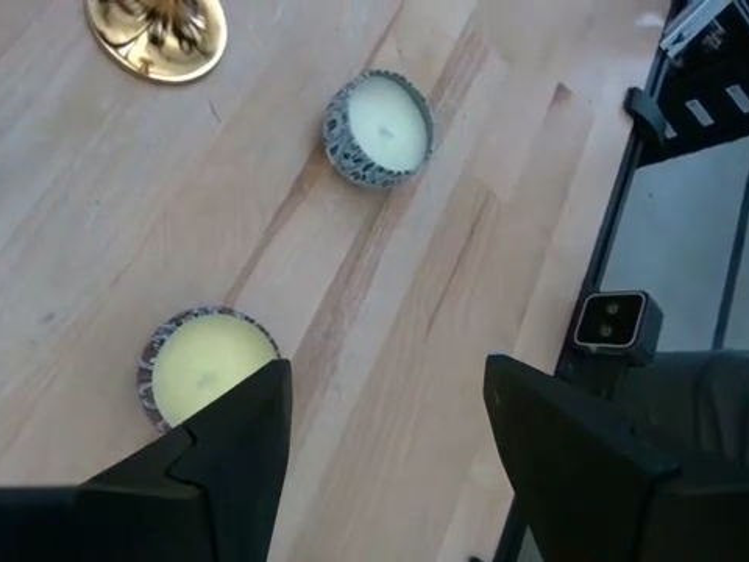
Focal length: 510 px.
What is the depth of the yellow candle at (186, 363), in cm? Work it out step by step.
Actual size ~ 5.6 cm
Endpoints: (140, 395), (253, 319)
Size in pixels = sqrt((253 - 140)**2 + (395 - 319)**2) = 136 px
Distance from the camera = focal length * actual size / size in pixels = 510 * 5.6 / 136 = 21.0 cm
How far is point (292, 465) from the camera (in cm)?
26.5
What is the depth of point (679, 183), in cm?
199.2
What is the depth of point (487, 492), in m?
0.326
